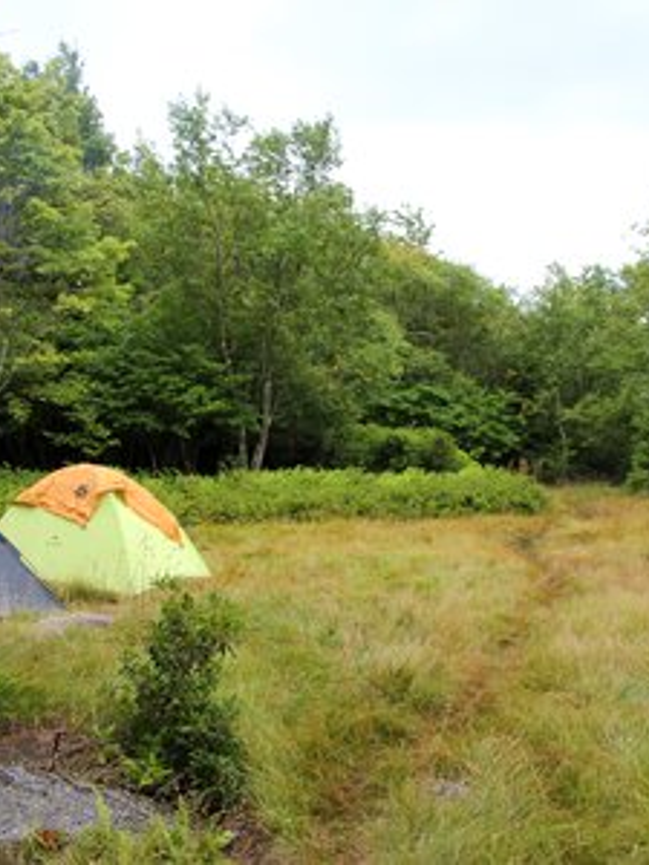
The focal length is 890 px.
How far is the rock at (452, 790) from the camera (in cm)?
419.1
